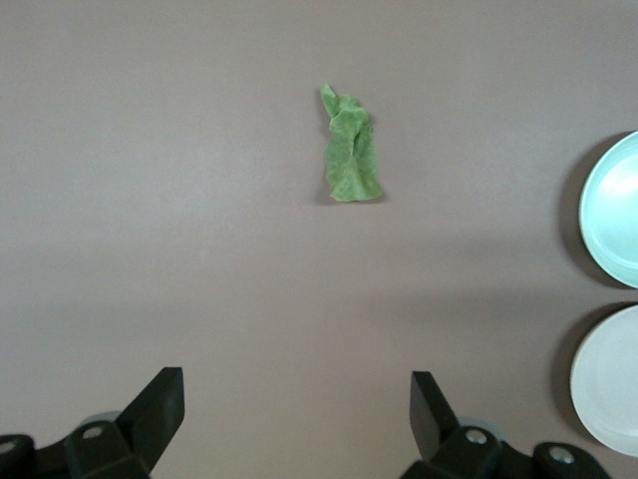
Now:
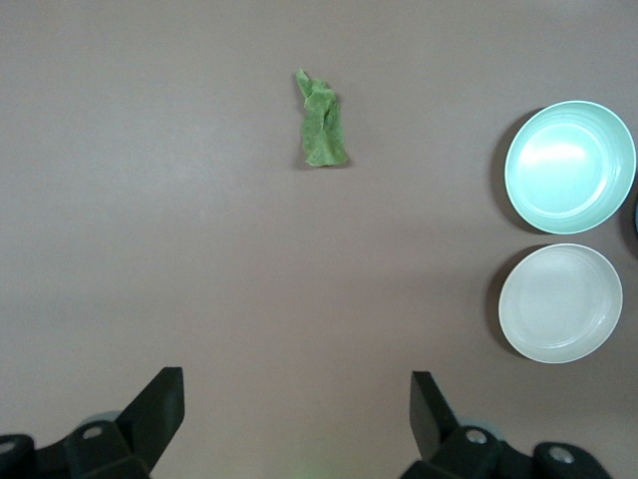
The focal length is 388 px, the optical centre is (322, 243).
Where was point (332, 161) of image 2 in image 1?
[363, 195]
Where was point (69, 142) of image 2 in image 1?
[49, 167]
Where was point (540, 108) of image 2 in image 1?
[626, 132]
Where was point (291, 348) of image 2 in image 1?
[306, 422]
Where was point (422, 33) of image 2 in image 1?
[475, 41]
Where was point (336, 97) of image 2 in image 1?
[369, 117]
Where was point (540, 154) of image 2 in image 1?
[625, 189]
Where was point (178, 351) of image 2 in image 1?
hidden
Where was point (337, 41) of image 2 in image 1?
[371, 50]
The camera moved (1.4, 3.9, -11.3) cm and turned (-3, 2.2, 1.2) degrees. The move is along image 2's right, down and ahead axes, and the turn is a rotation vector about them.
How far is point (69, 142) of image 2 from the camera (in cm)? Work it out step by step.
Match in image 1: (49, 167)
Lens distortion: small
Corrected for the turn = (49, 167) rotated by (3, -2.2, -1.2) degrees = (21, 149)
Parallax in x = 21 - 69 = -48 px
Pixels from centre = 21 - 322 = -301 px
Depth = (focal length * move right - pixels from centre * move ahead) / parallax = (388 * 1.4 - (-301) * (-11.3)) / (-48) = (543.2 - 3401.3) / (-48) = -2858.1 / (-48) = 59.5 cm
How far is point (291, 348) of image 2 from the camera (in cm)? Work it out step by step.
Match in image 1: (306, 422)
Lens distortion: small
Corrected for the turn = (306, 422) rotated by (3, -2.2, -1.2) degrees = (295, 399)
Parallax in y = 399 - 348 = 51 px
Pixels from centre = 399 - 243 = 156 px
Depth = (focal length * move down - pixels from centre * move ahead) / parallax = (388 * 3.9 - 156 * (-11.3)) / 51 = (1513.2 - (-1762.8)) / 51 = 3276 / 51 = 64.2 cm
